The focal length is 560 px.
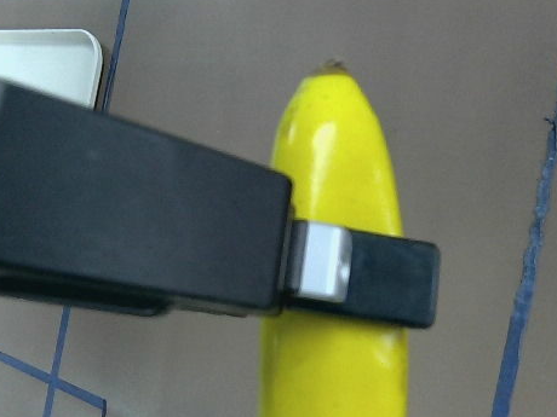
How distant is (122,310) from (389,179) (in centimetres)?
6.9

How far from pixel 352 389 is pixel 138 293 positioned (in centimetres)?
5.5

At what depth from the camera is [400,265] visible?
12.1cm

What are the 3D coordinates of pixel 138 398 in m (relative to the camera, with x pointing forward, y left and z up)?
(0.487, 0.123, -0.167)

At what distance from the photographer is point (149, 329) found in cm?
49.1

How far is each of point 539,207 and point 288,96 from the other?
204 mm

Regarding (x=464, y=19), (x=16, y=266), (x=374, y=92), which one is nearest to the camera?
(x=16, y=266)

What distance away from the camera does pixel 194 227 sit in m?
0.099

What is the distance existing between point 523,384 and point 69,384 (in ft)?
1.320

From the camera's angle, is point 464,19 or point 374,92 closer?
point 464,19

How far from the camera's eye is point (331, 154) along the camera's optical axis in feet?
0.431

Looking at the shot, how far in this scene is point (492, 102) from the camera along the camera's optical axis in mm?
370

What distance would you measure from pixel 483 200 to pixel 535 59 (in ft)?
0.309

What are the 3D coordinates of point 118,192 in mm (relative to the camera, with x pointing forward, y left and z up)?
(92, 26, 3)

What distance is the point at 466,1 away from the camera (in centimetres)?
38.6

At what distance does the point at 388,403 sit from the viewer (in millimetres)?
123

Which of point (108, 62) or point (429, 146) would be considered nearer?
point (429, 146)

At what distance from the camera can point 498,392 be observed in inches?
13.65

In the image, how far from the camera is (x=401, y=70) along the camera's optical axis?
40.3 centimetres

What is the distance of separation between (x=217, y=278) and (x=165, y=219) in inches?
0.57

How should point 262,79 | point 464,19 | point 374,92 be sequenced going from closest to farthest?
1. point 464,19
2. point 374,92
3. point 262,79

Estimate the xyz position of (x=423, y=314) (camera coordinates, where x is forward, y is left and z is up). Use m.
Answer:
(0.122, -0.032, -0.023)

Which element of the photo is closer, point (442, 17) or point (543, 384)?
point (543, 384)
